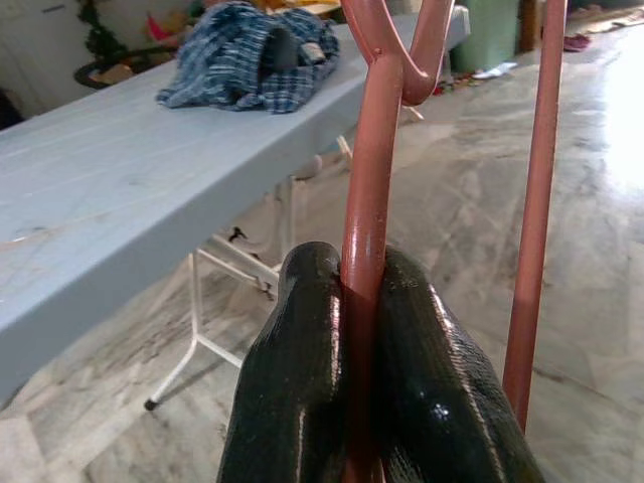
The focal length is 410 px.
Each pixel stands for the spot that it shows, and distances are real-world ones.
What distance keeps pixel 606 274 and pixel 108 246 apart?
120.0 centimetres

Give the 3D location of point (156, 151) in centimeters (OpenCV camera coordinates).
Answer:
(-19.7, -10.5, 47.5)

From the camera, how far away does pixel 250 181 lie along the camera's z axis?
1.299ft

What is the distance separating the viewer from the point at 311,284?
70 mm

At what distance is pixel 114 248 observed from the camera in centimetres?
31.6

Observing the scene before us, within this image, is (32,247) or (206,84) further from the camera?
(206,84)

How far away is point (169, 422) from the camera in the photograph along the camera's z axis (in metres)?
1.091

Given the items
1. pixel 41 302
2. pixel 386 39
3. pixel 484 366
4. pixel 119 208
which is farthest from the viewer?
pixel 119 208

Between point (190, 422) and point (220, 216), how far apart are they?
35.13 inches

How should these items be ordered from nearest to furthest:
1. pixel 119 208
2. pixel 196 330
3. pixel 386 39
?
pixel 386 39 < pixel 119 208 < pixel 196 330

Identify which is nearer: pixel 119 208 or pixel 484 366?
pixel 484 366

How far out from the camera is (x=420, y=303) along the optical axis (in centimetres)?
6.6

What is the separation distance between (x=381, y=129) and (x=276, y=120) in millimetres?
394

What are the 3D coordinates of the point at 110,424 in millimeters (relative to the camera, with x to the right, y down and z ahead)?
(-598, 504, 1134)

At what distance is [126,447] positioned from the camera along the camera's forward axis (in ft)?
3.484

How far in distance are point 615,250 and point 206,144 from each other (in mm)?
1174

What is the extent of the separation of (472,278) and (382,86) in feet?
3.907

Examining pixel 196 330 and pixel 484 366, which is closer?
pixel 484 366

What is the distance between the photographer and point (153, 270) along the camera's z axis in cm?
33.9

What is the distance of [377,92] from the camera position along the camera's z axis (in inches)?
3.34

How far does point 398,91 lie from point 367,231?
0.034 m

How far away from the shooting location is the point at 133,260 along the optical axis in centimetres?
32.5

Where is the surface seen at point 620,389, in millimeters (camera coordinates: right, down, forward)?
(621, 313, 870)
